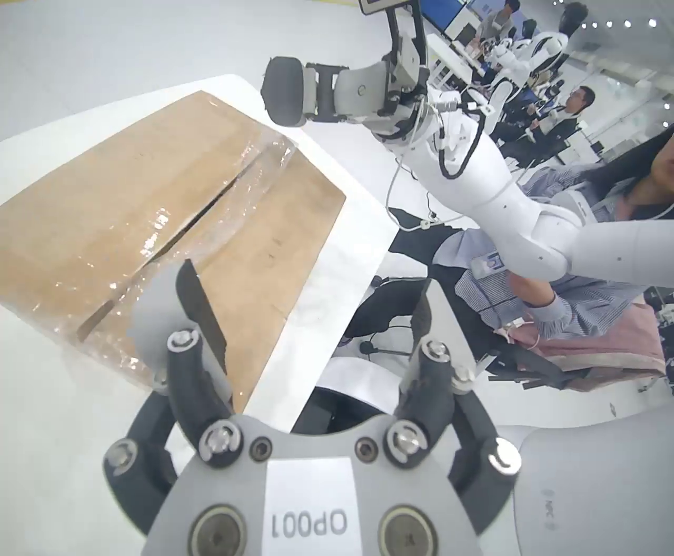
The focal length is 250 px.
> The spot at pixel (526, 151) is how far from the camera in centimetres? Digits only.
279.8
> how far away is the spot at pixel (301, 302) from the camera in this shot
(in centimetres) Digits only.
44.3
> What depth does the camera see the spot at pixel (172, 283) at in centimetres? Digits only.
9.3
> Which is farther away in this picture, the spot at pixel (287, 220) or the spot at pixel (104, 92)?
spot at pixel (104, 92)
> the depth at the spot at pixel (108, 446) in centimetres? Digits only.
25.4
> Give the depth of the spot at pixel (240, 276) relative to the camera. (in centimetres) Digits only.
23.1
